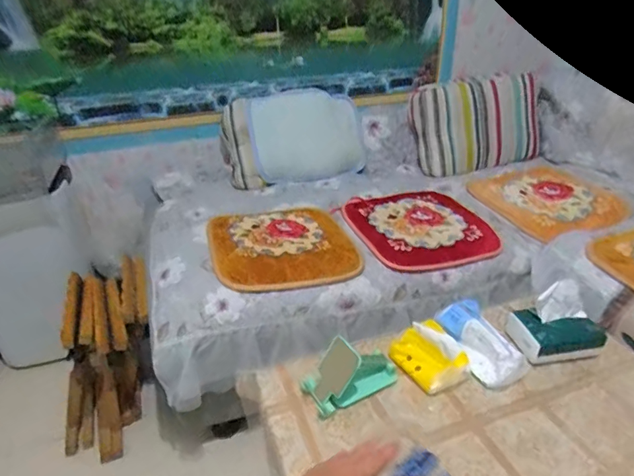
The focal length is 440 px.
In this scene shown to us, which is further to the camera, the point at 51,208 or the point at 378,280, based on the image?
the point at 51,208

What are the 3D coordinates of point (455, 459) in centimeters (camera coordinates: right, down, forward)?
(17.6, 28.1, 55.8)

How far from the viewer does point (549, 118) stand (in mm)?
1689

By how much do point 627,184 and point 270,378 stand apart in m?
1.368

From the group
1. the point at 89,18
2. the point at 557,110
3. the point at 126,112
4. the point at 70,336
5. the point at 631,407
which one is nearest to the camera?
the point at 631,407

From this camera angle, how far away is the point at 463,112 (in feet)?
5.252

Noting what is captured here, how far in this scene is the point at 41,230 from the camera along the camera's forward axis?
52.67 inches

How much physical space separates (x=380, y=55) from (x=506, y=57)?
0.588 m

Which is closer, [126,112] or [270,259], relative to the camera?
[270,259]

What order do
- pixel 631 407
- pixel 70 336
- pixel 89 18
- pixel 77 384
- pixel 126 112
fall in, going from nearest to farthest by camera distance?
1. pixel 631 407
2. pixel 70 336
3. pixel 77 384
4. pixel 89 18
5. pixel 126 112

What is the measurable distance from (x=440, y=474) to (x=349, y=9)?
5.197 ft

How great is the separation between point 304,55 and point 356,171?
473 millimetres

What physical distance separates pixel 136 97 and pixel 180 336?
92.6 centimetres

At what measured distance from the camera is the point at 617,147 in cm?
148.4

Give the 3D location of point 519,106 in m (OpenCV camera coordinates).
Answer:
(0.764, -0.495, 1.656)

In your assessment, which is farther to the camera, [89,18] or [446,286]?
[89,18]

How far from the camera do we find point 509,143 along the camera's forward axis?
167.8cm

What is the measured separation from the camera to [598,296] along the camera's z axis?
106.7 cm

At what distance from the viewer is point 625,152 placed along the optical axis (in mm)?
1457

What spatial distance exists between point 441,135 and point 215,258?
0.960 m

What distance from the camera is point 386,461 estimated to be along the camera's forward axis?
0.521 meters

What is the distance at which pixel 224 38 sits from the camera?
5.077 feet

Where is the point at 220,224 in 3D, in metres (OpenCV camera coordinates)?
(-0.277, -0.039, 1.264)
